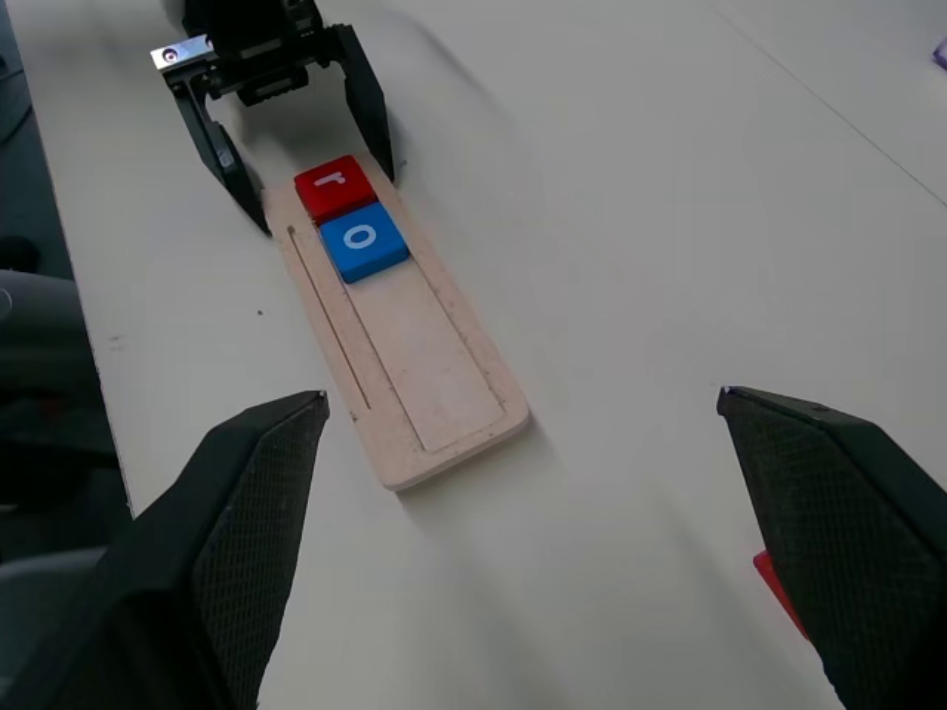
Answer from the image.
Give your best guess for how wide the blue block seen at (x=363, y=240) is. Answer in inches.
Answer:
Somewhere near 1.3 inches.
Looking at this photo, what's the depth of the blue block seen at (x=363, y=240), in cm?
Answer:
It's roughly 26.0 centimetres from the lens.
